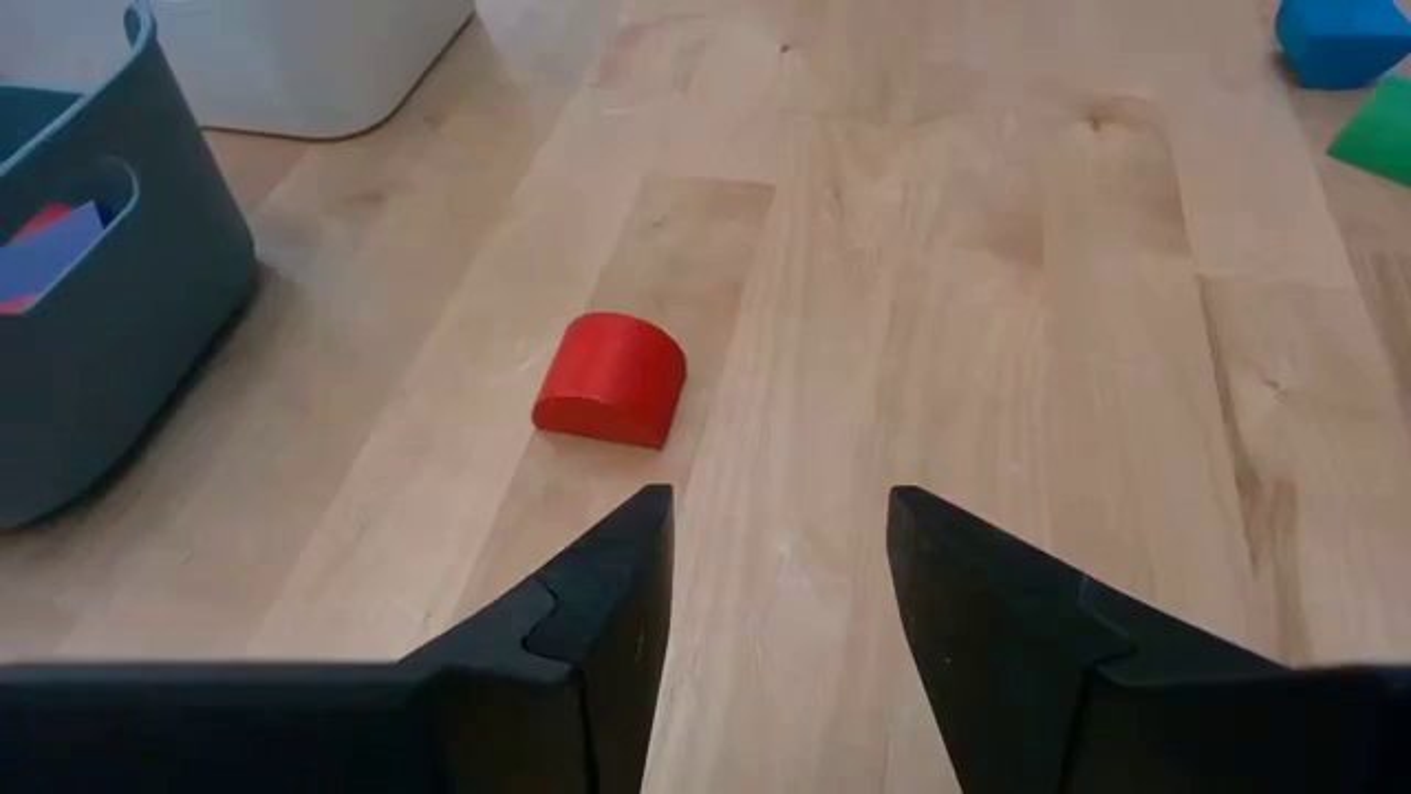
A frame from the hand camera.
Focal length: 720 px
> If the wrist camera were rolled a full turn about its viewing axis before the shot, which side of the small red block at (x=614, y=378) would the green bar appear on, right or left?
right
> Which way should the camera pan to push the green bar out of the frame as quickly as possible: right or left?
left
